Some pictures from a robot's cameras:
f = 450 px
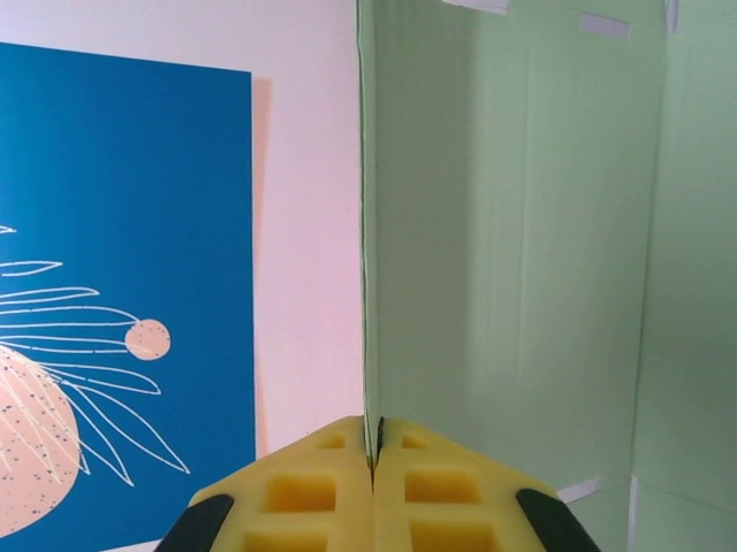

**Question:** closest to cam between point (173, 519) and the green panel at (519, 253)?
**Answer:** the green panel at (519, 253)

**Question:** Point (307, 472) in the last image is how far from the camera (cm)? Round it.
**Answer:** approximately 7 cm

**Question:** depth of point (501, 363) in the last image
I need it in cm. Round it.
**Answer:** approximately 13 cm

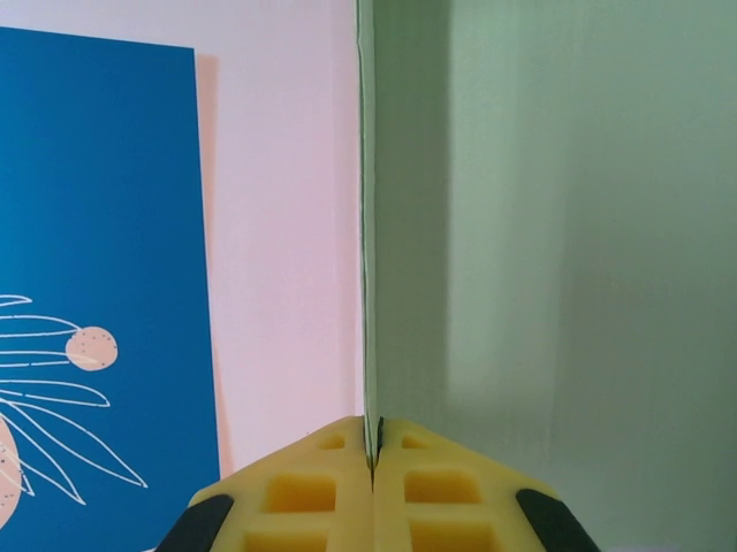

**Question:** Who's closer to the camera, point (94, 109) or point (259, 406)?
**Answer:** point (94, 109)

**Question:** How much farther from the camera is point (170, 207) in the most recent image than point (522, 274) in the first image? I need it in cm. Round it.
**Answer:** 22 cm

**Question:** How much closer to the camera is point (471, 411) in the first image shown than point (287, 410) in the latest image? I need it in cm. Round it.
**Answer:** 29 cm

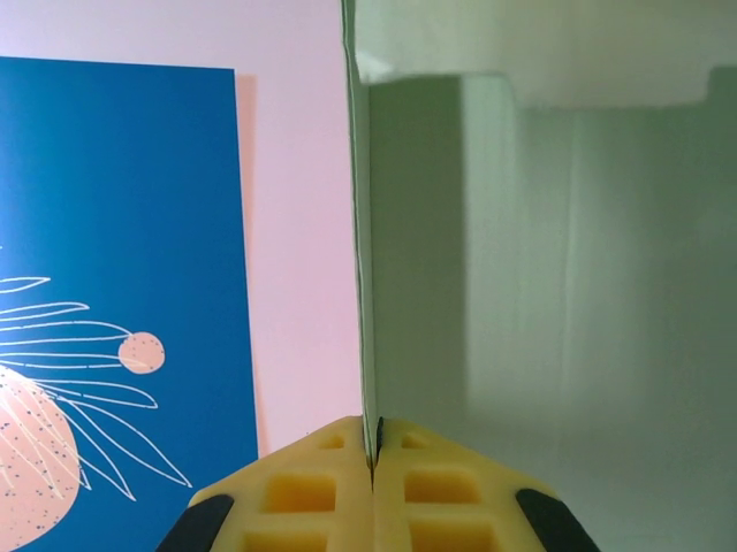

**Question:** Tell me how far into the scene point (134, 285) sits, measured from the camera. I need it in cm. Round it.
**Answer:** approximately 37 cm

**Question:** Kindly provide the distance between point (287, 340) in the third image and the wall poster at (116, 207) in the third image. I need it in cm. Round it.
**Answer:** approximately 18 cm

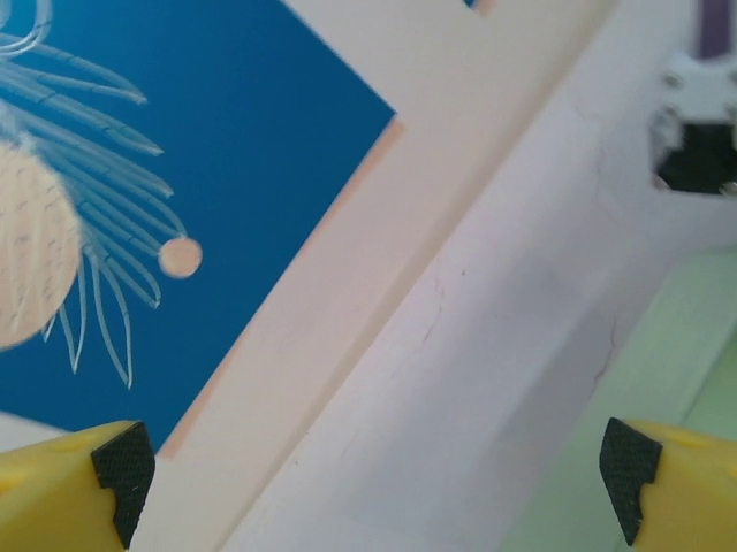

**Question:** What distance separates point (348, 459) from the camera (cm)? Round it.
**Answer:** approximately 43 cm

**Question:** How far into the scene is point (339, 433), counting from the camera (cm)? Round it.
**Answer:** approximately 46 cm

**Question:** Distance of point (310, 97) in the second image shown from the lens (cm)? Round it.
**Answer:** approximately 37 cm

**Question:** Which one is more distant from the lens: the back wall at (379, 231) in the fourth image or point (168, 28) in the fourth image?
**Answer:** the back wall at (379, 231) in the fourth image

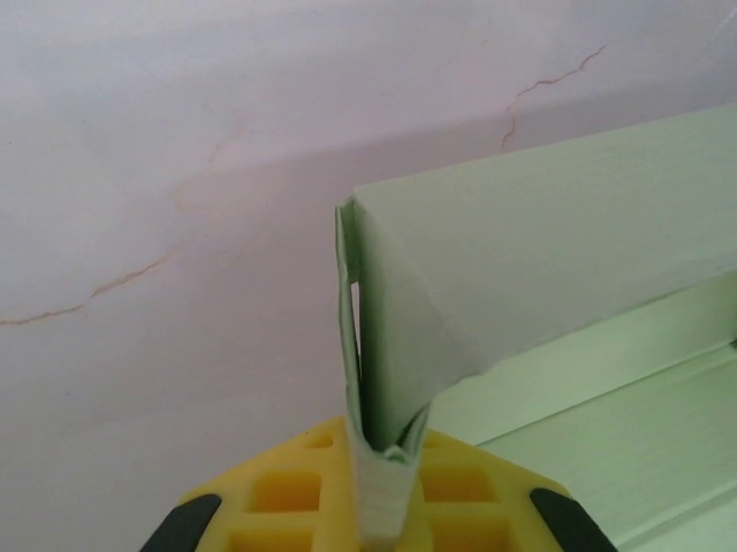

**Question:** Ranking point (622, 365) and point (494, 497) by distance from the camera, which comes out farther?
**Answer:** point (622, 365)

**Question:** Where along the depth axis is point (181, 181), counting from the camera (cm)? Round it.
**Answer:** approximately 18 cm

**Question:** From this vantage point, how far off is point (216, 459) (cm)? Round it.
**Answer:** approximately 14 cm

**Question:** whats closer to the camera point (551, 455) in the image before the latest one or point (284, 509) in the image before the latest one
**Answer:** point (551, 455) in the image before the latest one

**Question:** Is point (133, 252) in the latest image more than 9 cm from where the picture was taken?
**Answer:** yes

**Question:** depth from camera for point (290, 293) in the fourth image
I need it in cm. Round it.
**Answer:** approximately 45 cm

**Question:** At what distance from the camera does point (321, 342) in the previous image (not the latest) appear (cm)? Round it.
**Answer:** approximately 48 cm

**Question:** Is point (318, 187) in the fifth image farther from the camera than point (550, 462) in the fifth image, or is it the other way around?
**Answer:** point (318, 187) in the fifth image

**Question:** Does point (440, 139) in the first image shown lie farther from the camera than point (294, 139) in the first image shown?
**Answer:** no

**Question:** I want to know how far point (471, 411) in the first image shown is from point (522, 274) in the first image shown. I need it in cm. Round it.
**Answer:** approximately 4 cm

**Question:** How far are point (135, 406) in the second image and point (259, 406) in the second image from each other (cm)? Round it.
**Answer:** approximately 10 cm

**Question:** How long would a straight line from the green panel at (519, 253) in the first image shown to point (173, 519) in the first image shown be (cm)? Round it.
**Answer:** approximately 43 cm

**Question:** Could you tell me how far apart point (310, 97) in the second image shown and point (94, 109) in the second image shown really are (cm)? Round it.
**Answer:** approximately 16 cm

